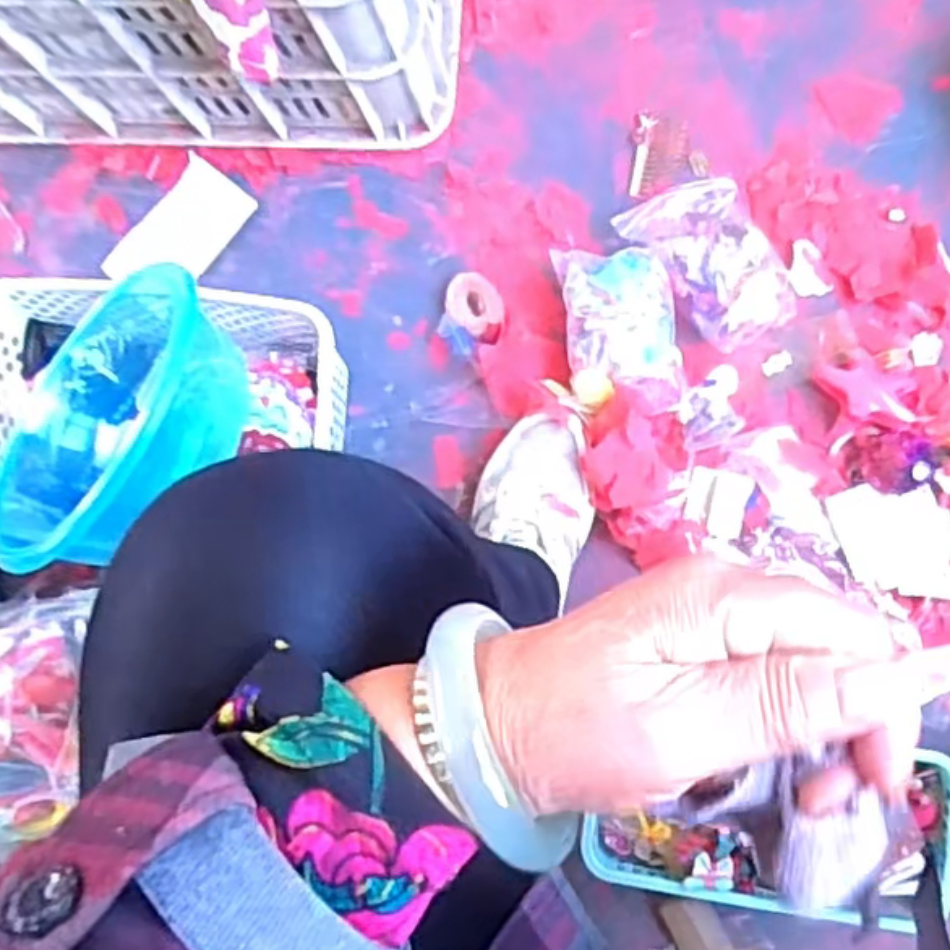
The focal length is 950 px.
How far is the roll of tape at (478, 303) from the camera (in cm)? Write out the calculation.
Endpoints: (474, 271), (475, 341)
Actual size ≈ 5.7 cm
Size in the image = √((475 - 474)² + (341 - 271)²) = 70 px
Depth = focal length · actual size / size in the image = 950 · 5.7 / 70 = 77.4 cm
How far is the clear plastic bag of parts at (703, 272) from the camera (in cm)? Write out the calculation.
Endpoints: (666, 190), (755, 339)
Actual size ≈ 13.8 cm
Size in the image = √((755 - 666)² + (339 - 190)²) = 174 px
Depth = focal length · actual size / size in the image = 950 · 13.8 / 174 = 75.3 cm
